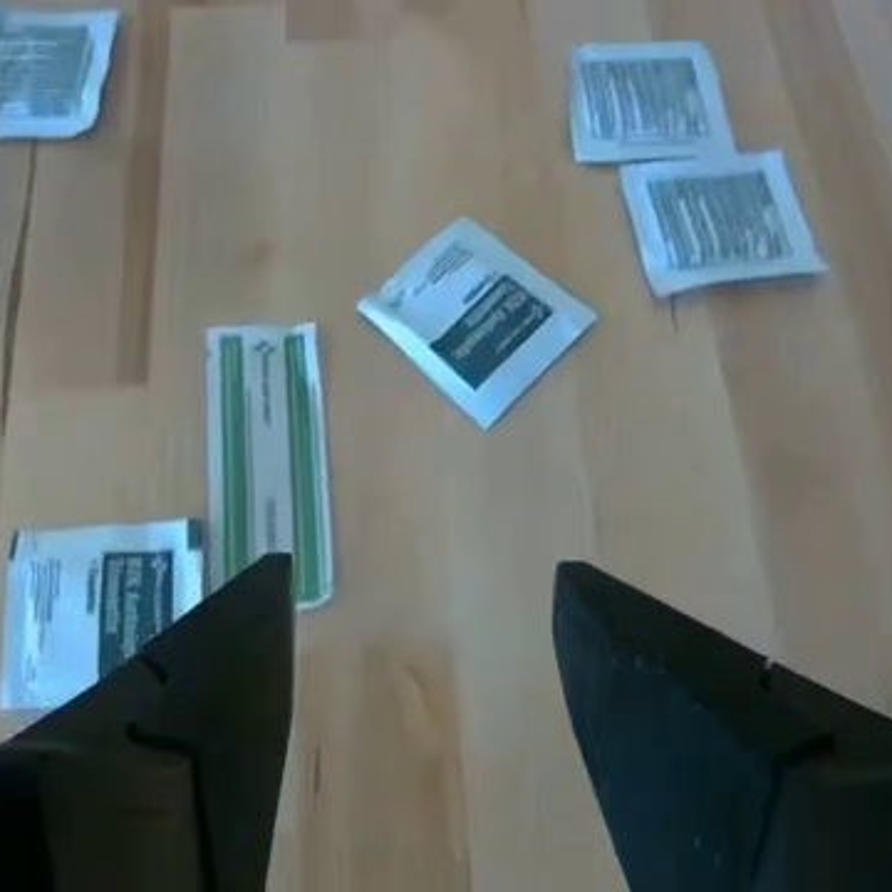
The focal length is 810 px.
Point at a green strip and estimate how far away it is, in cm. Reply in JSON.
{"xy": [268, 459], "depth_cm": 23.8}
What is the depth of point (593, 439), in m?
0.239
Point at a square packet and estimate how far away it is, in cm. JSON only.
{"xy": [95, 595], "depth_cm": 22.4}
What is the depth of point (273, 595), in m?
0.093
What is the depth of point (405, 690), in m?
0.216
